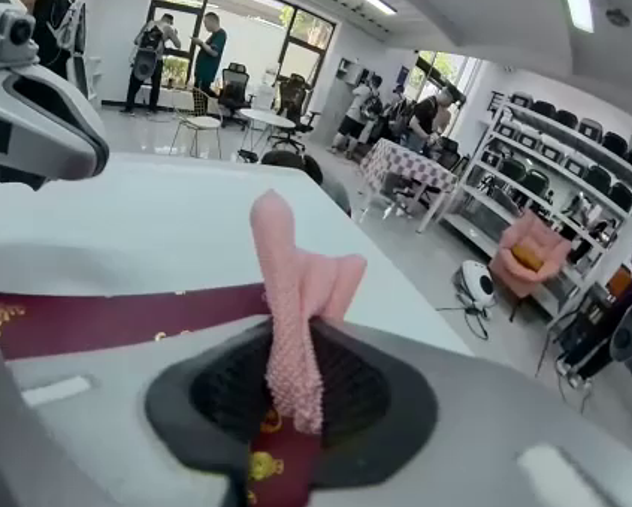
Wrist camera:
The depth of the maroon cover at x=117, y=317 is 0.11 m.
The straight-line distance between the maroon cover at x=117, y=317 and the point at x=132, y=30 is 4.94 m.
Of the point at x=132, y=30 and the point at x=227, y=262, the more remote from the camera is the point at x=132, y=30.
